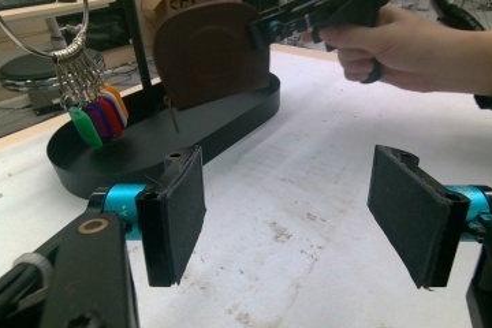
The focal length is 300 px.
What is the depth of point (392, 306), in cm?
18.2
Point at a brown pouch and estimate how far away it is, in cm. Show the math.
Location: (209, 62)
Opposite edges: (155, 66), (250, 40)
Apparent size = √((250 - 155)² + (66 - 40)²) = 98 px
Actual size ≈ 9.0 cm
Distance from the camera = focal length × actual size / apparent size = 300 × 9.0 / 98 = 27.6 cm
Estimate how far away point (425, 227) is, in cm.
7.8
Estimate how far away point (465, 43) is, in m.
0.28
